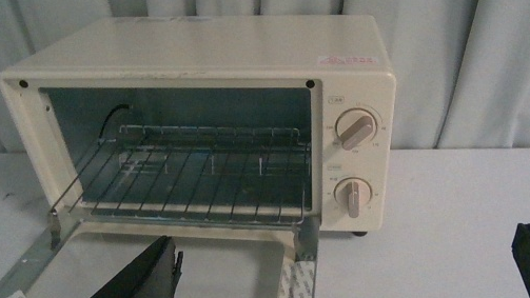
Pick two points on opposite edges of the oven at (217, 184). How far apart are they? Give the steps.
Real span ≈ 35.1 cm
Edge pixels: (34, 166), (382, 201)
Span in the image = √((382 − 34)² + (201 − 166)²) = 350 px
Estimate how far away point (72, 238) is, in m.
0.468
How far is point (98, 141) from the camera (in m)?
0.488
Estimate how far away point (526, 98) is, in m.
0.576
